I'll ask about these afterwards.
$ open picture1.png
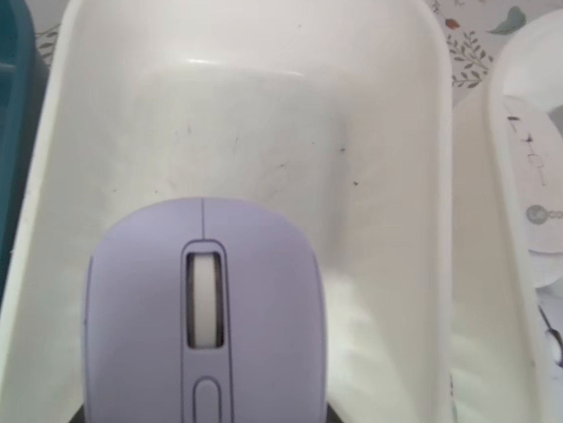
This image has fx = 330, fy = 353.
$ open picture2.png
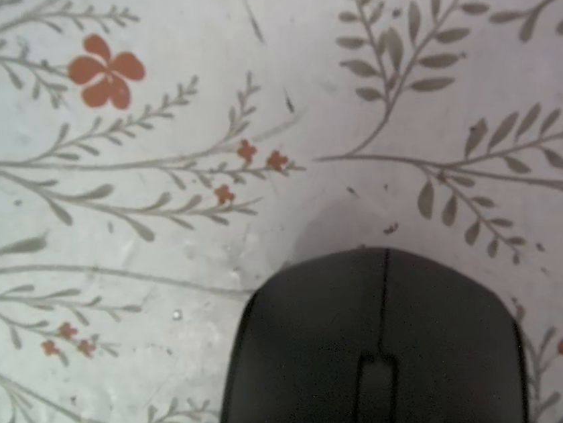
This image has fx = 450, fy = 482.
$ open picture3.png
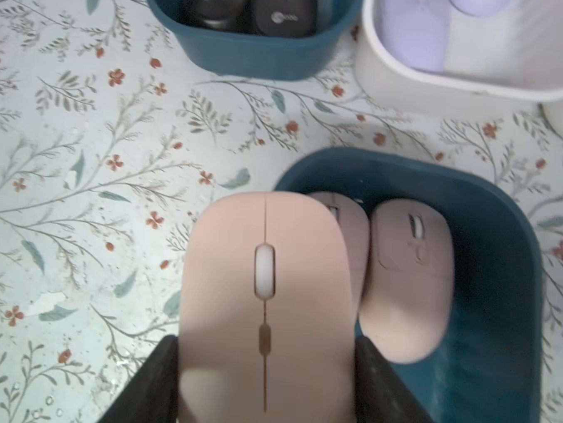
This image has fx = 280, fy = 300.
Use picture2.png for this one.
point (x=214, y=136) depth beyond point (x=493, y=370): 2.0 cm
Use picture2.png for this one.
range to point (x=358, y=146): 9.2 cm
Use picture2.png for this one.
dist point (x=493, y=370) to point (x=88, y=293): 9.0 cm
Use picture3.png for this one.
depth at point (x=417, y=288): 20.1 cm
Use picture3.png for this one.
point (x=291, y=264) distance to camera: 9.2 cm
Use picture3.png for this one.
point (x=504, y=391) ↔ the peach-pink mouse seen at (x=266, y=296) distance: 18.7 cm
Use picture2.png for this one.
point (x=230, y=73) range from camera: 9.4 cm
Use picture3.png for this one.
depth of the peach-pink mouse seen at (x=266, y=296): 8.9 cm
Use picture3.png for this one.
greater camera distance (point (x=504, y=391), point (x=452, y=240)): point (x=452, y=240)
